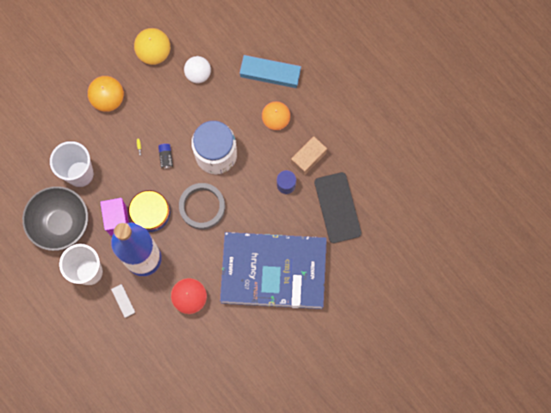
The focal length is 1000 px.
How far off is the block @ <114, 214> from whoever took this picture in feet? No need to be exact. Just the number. 7
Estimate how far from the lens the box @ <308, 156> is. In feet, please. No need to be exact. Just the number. 7
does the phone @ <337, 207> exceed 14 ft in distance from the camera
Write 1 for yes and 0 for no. 0
